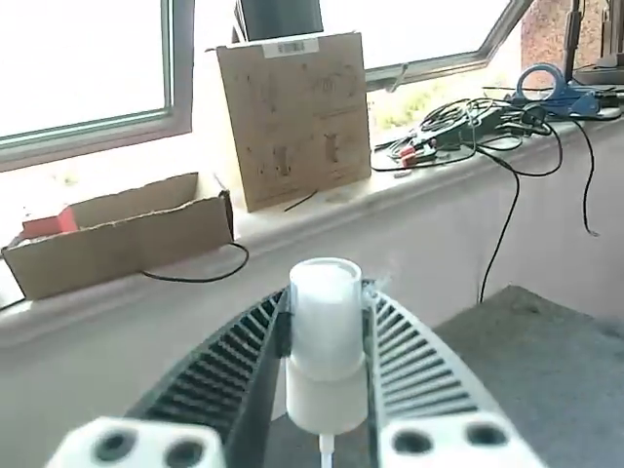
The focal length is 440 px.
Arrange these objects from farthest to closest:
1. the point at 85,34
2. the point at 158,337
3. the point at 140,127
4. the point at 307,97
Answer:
the point at 140,127
the point at 85,34
the point at 307,97
the point at 158,337

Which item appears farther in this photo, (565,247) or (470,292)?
(565,247)

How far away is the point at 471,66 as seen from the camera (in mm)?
1220

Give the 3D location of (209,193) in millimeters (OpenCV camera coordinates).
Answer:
(-102, -39, 440)

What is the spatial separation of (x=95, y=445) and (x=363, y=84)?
0.536m

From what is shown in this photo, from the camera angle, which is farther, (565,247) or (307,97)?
(565,247)

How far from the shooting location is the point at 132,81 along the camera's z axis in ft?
2.528

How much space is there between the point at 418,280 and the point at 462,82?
0.860 m

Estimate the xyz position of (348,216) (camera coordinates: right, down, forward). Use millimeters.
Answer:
(45, -18, 532)

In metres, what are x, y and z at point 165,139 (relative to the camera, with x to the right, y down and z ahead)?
(-0.298, -0.188, 0.902)

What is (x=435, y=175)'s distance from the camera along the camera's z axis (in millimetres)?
591

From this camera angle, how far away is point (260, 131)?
502mm

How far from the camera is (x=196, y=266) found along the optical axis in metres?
0.428

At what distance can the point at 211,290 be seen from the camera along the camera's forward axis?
476 millimetres

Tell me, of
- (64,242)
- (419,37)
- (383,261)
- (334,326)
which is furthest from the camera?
(419,37)

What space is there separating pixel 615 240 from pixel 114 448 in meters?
1.057

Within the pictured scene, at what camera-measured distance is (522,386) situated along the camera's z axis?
1.867 ft

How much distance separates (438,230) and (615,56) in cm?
68.9

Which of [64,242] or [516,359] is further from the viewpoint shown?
[516,359]

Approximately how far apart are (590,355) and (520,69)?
2.980 feet

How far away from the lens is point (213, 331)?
0.489 meters

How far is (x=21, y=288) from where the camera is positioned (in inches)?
14.47

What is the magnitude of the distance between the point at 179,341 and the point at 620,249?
0.907 m
